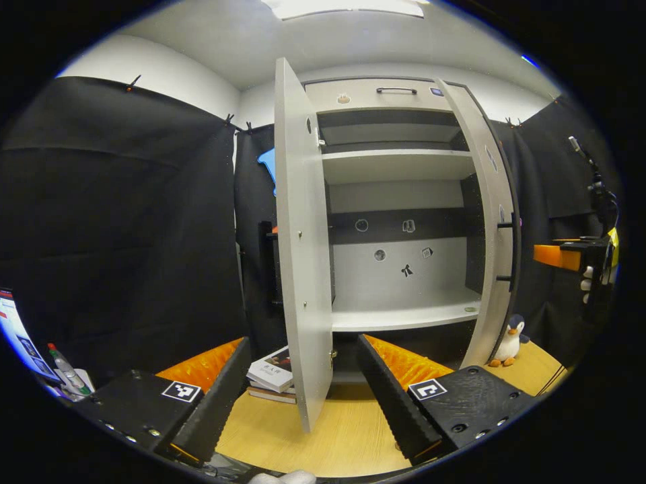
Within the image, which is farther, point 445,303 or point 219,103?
point 219,103

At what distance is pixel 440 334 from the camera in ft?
2.087

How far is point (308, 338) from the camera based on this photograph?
10.60 inches

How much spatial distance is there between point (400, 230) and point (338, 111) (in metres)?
0.461

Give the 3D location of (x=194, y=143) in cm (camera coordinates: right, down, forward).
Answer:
(-58.4, -52.8, 76.9)

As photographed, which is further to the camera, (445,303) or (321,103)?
(445,303)

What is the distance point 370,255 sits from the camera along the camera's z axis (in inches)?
27.84

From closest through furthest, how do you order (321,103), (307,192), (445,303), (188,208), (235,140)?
1. (307,192)
2. (321,103)
3. (445,303)
4. (188,208)
5. (235,140)

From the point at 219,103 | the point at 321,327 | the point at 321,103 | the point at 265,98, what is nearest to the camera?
the point at 321,327

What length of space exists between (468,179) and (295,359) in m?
0.748

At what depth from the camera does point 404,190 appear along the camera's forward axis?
679 millimetres

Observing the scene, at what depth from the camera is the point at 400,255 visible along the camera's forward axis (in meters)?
0.693

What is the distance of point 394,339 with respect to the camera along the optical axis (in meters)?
0.664

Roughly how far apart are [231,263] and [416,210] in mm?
892

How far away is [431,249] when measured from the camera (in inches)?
26.64

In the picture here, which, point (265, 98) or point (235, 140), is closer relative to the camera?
point (235, 140)

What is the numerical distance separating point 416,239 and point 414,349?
41.7 centimetres

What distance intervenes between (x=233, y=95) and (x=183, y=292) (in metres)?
1.974

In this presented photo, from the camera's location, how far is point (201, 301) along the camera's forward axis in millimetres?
819

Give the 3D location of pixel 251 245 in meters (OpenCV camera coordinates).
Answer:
(-0.378, 0.018, 1.092)

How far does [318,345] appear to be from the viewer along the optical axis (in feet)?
1.060

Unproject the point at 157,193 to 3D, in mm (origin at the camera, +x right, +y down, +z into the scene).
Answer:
(-634, -217, 631)

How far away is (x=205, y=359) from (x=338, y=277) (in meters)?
0.643
